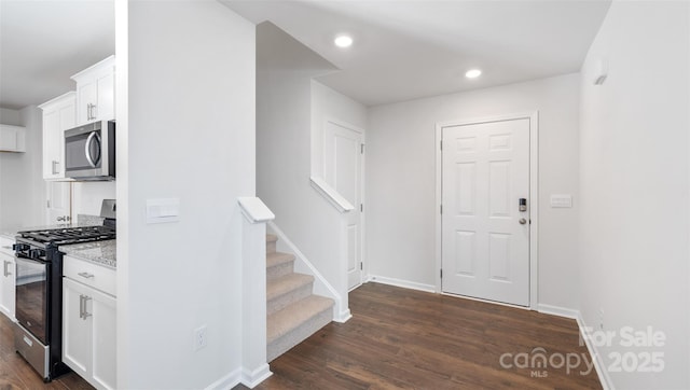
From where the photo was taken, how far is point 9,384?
1.97m

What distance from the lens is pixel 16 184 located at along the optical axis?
4.21m

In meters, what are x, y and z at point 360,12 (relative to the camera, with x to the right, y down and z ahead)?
(0.10, -1.18, 1.98)

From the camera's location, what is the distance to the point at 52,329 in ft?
6.53

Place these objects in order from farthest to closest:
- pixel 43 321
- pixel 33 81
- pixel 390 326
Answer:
pixel 33 81 > pixel 390 326 > pixel 43 321

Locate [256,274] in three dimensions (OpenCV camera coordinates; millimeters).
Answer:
(-576, 513, 1981)

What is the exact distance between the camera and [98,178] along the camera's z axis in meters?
2.34

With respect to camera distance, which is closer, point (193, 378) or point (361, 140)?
point (193, 378)

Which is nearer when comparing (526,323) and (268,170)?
(526,323)

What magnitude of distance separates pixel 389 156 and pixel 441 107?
0.87m

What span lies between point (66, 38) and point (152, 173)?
186 cm

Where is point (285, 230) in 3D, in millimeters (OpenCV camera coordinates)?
(-656, 384, 3355)

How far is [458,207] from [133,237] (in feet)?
10.4

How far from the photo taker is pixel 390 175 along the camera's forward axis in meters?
4.02

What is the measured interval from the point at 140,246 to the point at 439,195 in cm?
306

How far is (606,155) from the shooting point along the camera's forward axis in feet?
6.47

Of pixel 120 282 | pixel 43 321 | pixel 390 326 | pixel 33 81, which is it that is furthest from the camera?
pixel 33 81

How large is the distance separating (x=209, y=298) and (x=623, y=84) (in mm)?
2642

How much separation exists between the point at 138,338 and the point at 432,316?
2481 millimetres

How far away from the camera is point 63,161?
3.08m

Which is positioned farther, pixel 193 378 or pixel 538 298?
pixel 538 298

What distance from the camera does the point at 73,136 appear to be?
2303 mm

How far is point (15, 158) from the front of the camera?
4.27 meters
